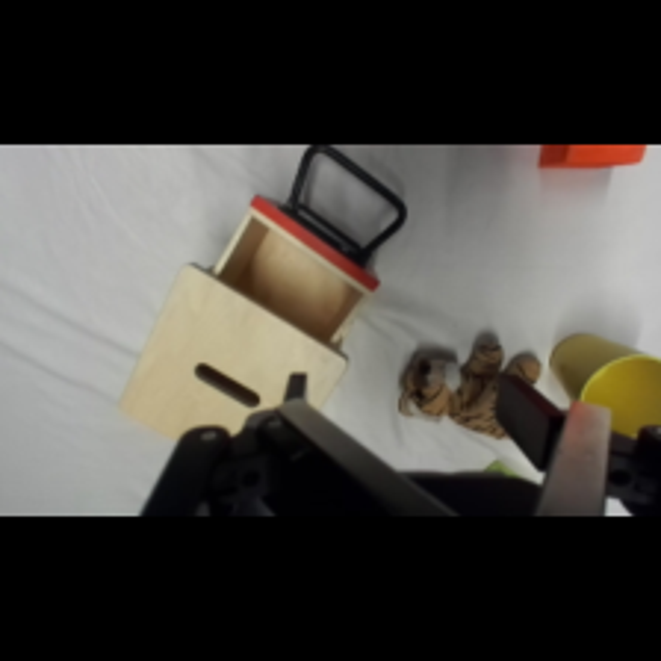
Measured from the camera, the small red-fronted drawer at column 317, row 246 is 28 centimeters away.
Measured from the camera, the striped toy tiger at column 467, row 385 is 36 centimeters away.
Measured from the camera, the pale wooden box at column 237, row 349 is 29 centimeters away.
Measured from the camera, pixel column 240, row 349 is 29 centimeters away.
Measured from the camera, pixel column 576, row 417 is 10 centimeters away.
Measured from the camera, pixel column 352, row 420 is 43 centimeters away.
